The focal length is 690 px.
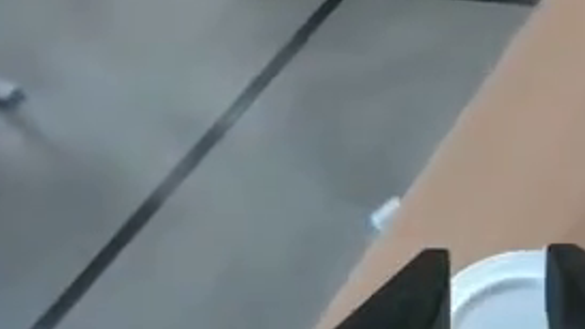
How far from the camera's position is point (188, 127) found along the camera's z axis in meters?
2.296

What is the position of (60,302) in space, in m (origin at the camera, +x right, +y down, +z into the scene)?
(-0.602, 0.367, 1.997)

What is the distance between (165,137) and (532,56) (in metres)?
2.049

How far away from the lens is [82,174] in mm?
2367

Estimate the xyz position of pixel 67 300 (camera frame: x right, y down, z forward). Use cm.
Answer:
(-58.6, 36.2, 199.6)

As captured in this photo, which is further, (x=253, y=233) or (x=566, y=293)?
(x=253, y=233)

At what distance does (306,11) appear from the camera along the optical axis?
246.9cm

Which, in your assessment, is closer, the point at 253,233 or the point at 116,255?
the point at 253,233

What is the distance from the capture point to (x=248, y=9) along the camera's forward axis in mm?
2652

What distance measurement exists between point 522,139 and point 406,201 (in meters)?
0.058

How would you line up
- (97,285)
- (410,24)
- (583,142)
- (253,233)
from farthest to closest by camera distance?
(410,24) > (97,285) > (253,233) > (583,142)

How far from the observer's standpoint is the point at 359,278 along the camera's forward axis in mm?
289

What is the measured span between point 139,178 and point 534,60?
6.482 ft

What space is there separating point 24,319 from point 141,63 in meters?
1.075

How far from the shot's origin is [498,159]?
29.5cm

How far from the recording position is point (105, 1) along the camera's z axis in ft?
10.576

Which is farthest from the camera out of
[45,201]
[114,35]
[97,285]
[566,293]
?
[114,35]

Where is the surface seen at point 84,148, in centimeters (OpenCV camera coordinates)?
(-67.2, -5.4, 246.4)

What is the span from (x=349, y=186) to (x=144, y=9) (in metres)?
1.580

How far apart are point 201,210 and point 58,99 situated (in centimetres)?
105.3

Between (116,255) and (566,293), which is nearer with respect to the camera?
(566,293)

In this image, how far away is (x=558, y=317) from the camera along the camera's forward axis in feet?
0.295

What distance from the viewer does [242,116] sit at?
2.228 meters
